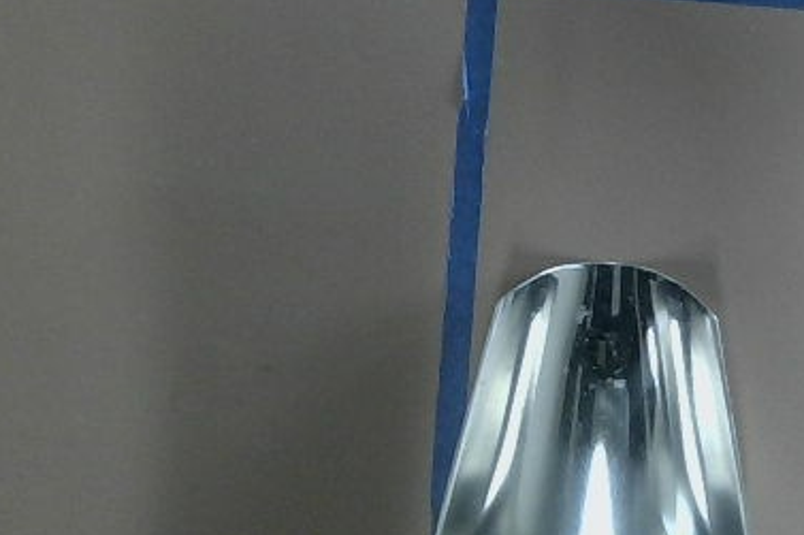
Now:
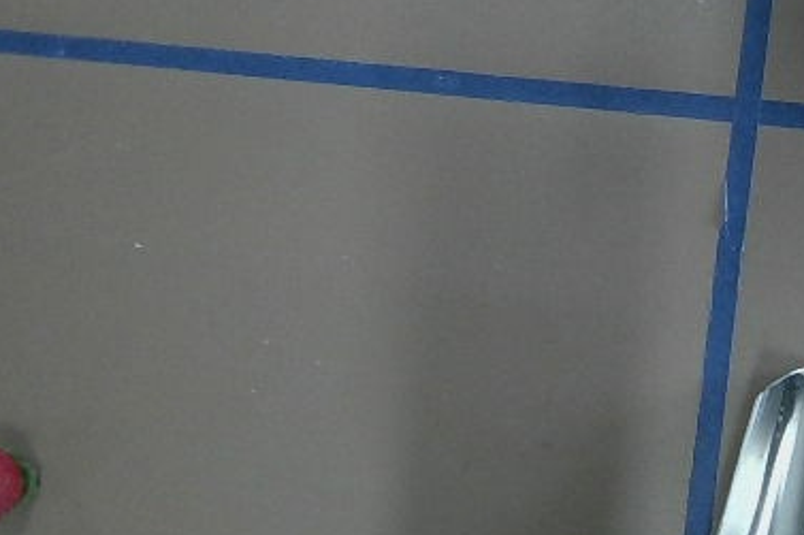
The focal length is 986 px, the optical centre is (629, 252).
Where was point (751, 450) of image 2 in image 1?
[496, 361]
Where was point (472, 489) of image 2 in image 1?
[183, 421]
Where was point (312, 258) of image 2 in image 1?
out of view
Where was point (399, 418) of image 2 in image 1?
[90, 345]
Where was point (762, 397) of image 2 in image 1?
[505, 301]
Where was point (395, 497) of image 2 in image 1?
[92, 436]
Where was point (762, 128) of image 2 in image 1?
out of view
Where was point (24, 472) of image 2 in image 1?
out of view
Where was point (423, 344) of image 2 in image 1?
[112, 257]
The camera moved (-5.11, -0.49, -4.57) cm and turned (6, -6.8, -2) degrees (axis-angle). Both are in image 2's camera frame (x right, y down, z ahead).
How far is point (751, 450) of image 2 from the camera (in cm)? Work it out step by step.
Same point in image 1: (496, 361)
Lens distortion: small
Corrected for the turn = (496, 361) rotated by (-6, 6.8, 2) degrees = (607, 463)
Disparity in x = 607 - 751 = -144 px
Pixels from centre = 607 - 629 = -22 px
Depth = (focal length · move right - pixels from centre · move ahead) / disparity = (986 · (-5.11) - (-22) · (-4.57)) / (-144) = (-5038.46 - 100.54) / (-144) = -5139 / (-144) = 35.7 cm
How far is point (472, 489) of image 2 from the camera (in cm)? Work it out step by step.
Same point in image 1: (183, 421)
Lens distortion: small
Corrected for the turn = (183, 421) rotated by (-6, 6.8, 2) degrees = (302, 506)
Disparity in x = 302 - 472 = -170 px
Pixels from centre = 302 - 629 = -327 px
Depth = (focal length · move right - pixels from centre · move ahead) / disparity = (986 · (-5.11) - (-327) · (-4.57)) / (-170) = (-5038.46 - 1494.39) / (-170) = -6532.85 / (-170) = 38.4 cm
